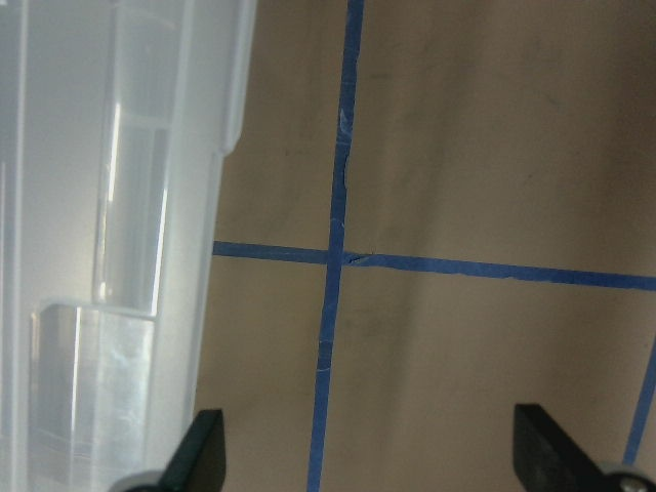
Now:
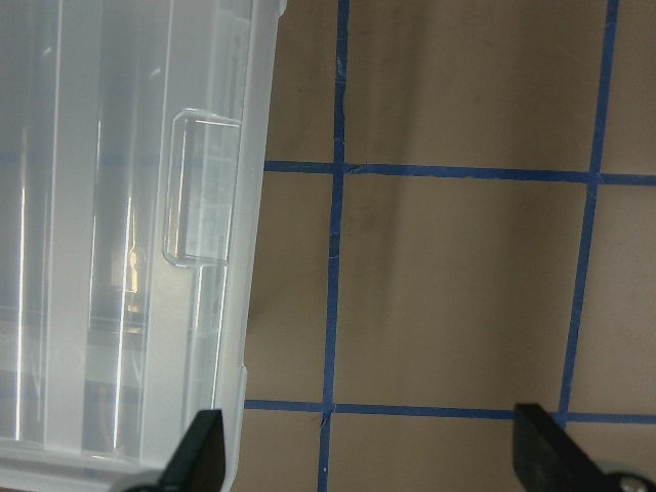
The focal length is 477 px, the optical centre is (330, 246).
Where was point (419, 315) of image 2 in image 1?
[431, 444]
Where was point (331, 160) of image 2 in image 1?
[326, 247]
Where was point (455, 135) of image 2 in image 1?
[496, 222]
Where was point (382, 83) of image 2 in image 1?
[402, 148]
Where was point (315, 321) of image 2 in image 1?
[295, 446]
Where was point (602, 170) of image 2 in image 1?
out of view
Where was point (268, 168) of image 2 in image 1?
[238, 254]
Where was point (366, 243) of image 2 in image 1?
[367, 354]
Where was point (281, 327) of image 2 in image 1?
[251, 451]
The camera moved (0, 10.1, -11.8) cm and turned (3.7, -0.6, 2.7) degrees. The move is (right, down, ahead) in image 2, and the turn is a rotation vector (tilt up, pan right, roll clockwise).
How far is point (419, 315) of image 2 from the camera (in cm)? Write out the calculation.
Match in image 1: (431, 444)
Lens distortion: small
With the camera's turn undone = (431, 444) rotated by (-3.7, 0.6, -2.7) degrees = (450, 476)
Disparity in y = 476 - 315 = 161 px
Pixels from centre = 476 - 246 = 230 px
Depth = (focal length × move down - pixels from centre × move ahead) / disparity = (477 × 10.1 - 230 × (-11.8)) / 161 = (4817.7 - (-2714)) / 161 = 7531.7 / 161 = 46.8 cm
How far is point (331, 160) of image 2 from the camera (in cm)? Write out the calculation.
Match in image 1: (326, 247)
Lens distortion: small
With the camera's turn undone = (326, 247) rotated by (-3.7, 0.6, -2.7) degrees = (332, 278)
Disparity in y = 278 - 160 = 118 px
Pixels from centre = 278 - 246 = 32 px
Depth = (focal length × move down - pixels from centre × move ahead) / disparity = (477 × 10.1 - 32 × (-11.8)) / 118 = (4817.7 - (-377.6)) / 118 = 5195.3 / 118 = 44.0 cm
